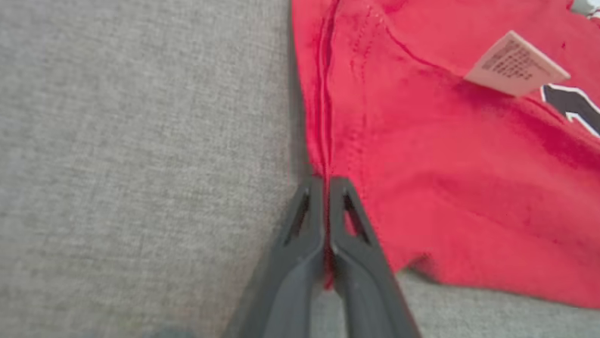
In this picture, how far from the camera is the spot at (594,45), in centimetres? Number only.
22.8
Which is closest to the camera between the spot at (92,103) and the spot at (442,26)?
spot at (92,103)
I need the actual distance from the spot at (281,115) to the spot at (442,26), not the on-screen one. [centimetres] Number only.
10.3
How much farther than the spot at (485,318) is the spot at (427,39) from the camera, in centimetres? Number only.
4.6
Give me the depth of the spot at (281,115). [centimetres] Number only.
12.4
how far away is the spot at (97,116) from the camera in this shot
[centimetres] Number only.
10.4
